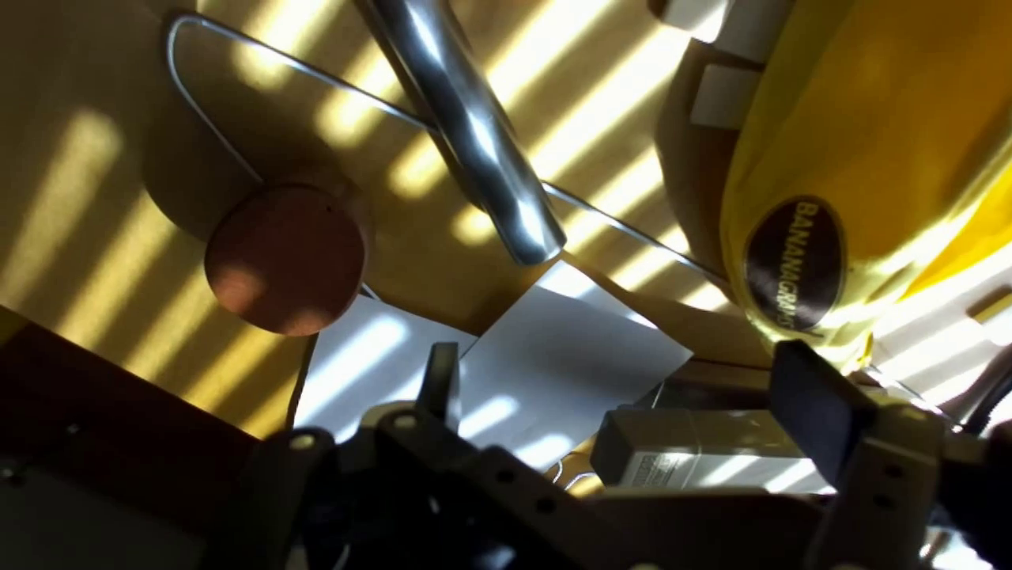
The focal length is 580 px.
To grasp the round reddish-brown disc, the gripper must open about 51 millimeters.
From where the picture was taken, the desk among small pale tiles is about 203 millimeters away.
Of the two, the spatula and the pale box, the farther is the pale box.
